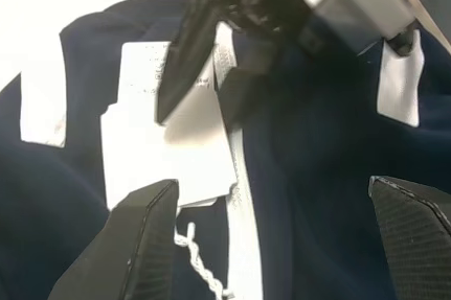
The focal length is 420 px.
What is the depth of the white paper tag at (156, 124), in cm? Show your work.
Physical size ~ 7.1 cm
Endpoints: (101, 126), (221, 122)
Size in the image = sqrt((221 - 101)**2 + (126 - 122)**2) = 120 px
Distance from the camera = focal length * physical size / size in the image = 420 * 7.1 / 120 = 24.9 cm
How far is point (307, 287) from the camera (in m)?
0.192
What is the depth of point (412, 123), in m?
0.227
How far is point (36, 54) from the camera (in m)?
0.268
